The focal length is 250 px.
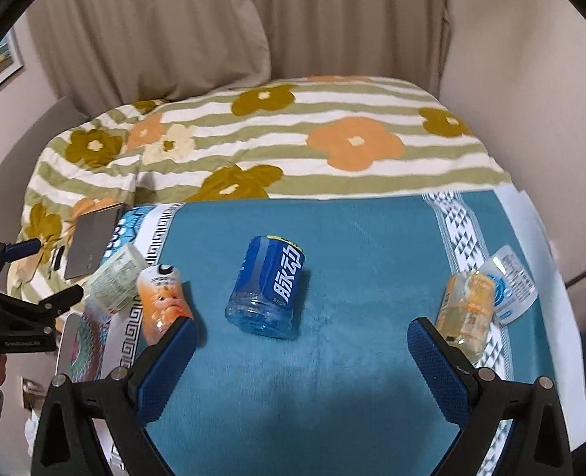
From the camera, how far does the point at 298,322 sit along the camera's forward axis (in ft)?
0.837

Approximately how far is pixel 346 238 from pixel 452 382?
252 mm

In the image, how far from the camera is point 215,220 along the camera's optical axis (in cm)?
35.1

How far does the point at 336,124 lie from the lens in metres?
0.764

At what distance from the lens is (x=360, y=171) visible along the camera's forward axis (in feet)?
2.098

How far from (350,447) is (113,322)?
0.333 m

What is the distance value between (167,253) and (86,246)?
1.769 ft

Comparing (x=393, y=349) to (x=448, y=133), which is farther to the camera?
(x=448, y=133)

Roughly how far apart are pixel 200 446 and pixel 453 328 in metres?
0.280

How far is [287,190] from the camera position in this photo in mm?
626

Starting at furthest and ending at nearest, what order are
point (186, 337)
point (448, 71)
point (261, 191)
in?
1. point (448, 71)
2. point (261, 191)
3. point (186, 337)

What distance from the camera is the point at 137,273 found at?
263 millimetres

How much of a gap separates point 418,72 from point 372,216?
51.10 inches

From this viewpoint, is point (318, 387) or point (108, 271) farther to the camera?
point (108, 271)

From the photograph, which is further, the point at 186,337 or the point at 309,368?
the point at 309,368

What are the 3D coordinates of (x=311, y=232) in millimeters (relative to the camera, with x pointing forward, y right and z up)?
(320, 24, 7)

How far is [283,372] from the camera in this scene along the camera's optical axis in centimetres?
22.7

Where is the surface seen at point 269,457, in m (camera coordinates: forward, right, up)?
(0.174, -0.025, -0.213)

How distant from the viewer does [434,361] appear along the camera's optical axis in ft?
0.249

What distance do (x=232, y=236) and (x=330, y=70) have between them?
121.0 centimetres

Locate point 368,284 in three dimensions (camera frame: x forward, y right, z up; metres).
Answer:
(0.270, 0.085, -0.052)

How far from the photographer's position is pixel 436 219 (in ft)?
1.010

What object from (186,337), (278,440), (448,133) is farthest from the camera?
(448,133)
